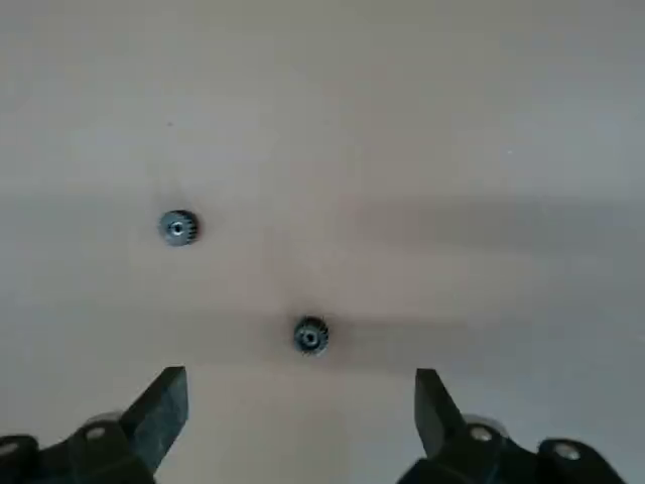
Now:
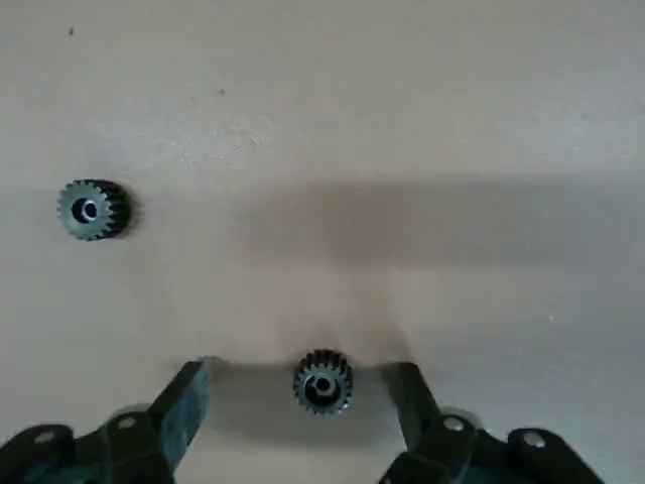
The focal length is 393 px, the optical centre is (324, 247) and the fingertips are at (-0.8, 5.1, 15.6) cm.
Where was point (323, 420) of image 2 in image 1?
[308, 359]
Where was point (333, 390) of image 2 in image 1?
[316, 341]
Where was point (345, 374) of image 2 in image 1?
[323, 330]
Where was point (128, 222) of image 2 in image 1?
[198, 235]
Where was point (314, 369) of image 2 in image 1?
[304, 328]
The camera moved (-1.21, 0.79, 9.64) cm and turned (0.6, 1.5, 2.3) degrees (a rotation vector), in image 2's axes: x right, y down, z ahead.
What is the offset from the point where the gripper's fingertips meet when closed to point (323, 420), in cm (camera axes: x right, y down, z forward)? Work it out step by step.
Same point in image 1: (308, 359)
Lens distortion: small
Corrected for the turn = (308, 359) rotated by (-0.6, -1.5, -2.3) degrees = (302, 364)
Shift in y = 364 - 420 = -56 px
Pixels from centre = 364 - 247 = 117 px
Depth = (focal length × move down - pixels from centre × move ahead) / shift = (393 × 0.79 - 117 × 9.64) / (-56) = (310.47 - 1127.88) / (-56) = -817.41 / (-56) = 14.6 cm
Right of the camera = (x - centre x) × depth / focal length = (323 - 324) × 14.6 / 393 = 0.0 cm
Down from the camera = (y - centre y) × depth / focal length = (420 - 247) × 14.6 / 393 = 6.4 cm
Offset = (right, down, depth) - fingertips = (0.0, 6.4, 14.6) - (-0.8, 5.1, 15.6) = (0.8, 1.3, -1.0) cm
Between the fingers? maybe
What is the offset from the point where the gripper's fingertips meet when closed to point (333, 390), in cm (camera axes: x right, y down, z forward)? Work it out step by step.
Same point in image 1: (316, 341)
Lens distortion: small
Corrected for the turn = (316, 341) rotated by (-0.6, -1.5, -2.3) degrees = (310, 346)
Shift in y = 346 - 390 = -44 px
Pixels from centre = 346 - 247 = 99 px
Depth = (focal length × move down - pixels from centre × move ahead) / shift = (393 × 0.79 - 99 × 9.64) / (-44) = (310.47 - 954.36) / (-44) = -643.89 / (-44) = 14.6 cm
Right of the camera = (x - centre x) × depth / focal length = (333 - 324) × 14.6 / 393 = 0.3 cm
Down from the camera = (y - centre y) × depth / focal length = (390 - 247) × 14.6 / 393 = 5.3 cm
Offset = (right, down, depth) - fingertips = (0.3, 5.3, 14.6) - (-0.8, 5.1, 15.6) = (1.1, 0.2, -1.0) cm
Between the fingers? yes
